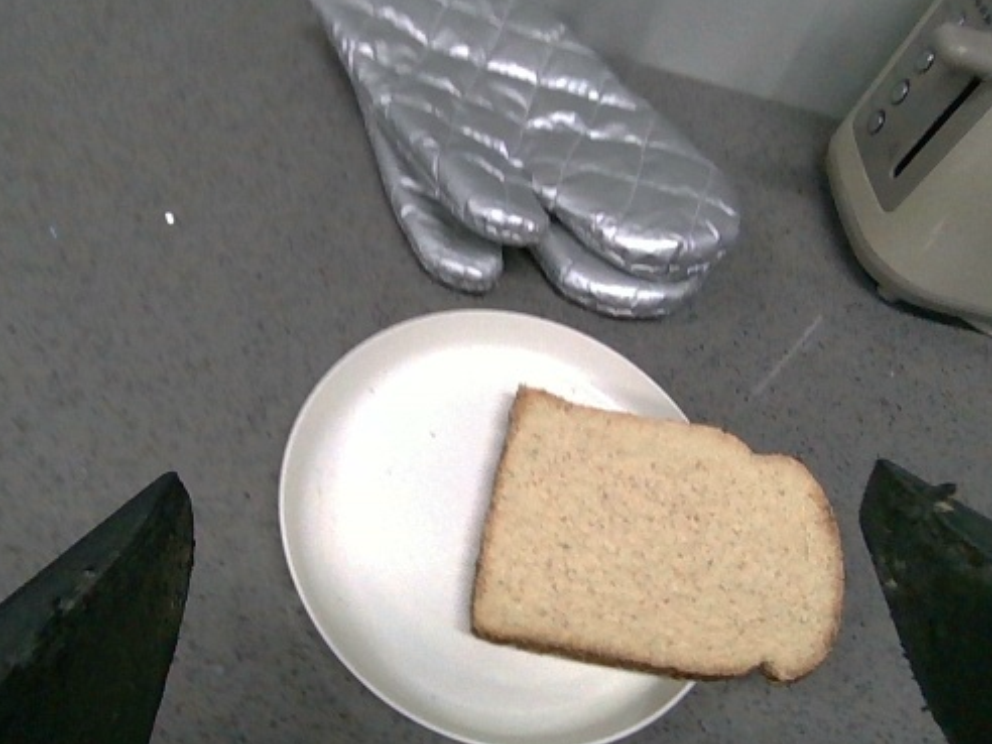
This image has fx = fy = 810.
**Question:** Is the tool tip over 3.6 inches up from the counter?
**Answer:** yes

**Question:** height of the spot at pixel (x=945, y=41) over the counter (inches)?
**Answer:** 5

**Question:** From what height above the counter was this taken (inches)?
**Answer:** 12

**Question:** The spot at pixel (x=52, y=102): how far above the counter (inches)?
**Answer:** 0

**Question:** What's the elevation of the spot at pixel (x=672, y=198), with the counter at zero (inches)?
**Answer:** 2

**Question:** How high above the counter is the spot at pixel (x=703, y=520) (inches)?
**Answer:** 1

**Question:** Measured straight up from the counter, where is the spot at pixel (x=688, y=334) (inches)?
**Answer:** 0

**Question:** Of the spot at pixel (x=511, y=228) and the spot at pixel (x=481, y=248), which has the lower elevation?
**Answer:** spot at pixel (x=481, y=248)

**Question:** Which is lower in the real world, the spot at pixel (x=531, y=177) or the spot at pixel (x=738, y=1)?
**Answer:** spot at pixel (x=531, y=177)

